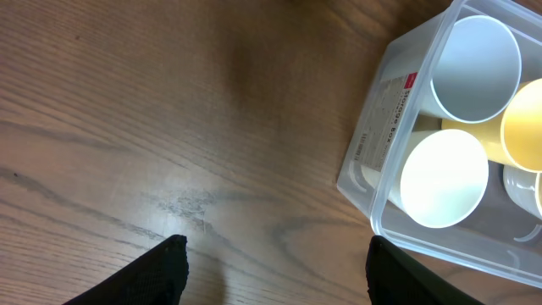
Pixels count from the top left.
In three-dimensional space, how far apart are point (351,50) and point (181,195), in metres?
About 0.217 m.
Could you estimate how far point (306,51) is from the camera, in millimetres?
About 263 mm.
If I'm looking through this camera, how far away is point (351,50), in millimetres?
About 271 mm.
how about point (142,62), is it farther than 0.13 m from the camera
Yep.
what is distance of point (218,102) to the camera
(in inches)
About 10.1 in.
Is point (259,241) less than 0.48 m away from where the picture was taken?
Yep.
